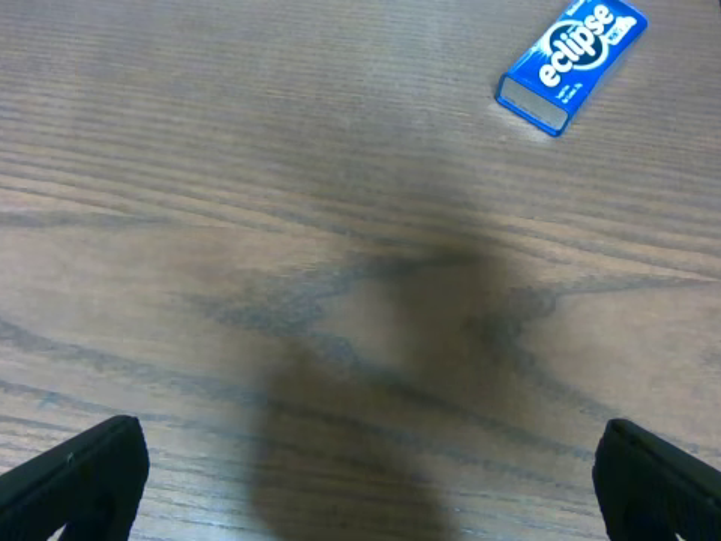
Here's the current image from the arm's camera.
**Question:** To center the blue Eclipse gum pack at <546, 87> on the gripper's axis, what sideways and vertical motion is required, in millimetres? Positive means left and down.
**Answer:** [-83, -50]

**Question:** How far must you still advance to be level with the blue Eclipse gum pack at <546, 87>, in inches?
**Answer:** 6.7

